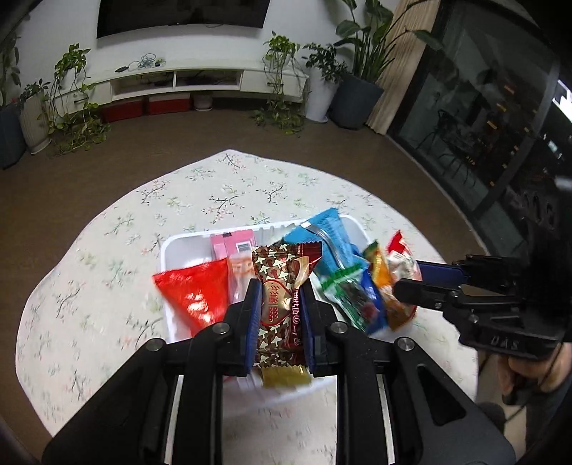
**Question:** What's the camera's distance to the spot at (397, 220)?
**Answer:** roughly 0.40 m

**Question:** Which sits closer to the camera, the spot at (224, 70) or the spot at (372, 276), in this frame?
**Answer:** the spot at (372, 276)

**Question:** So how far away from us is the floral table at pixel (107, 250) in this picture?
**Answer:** roughly 0.22 m

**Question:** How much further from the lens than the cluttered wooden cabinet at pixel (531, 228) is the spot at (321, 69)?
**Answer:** I can't spot any cluttered wooden cabinet.

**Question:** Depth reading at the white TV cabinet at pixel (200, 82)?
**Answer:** roughly 1.35 m

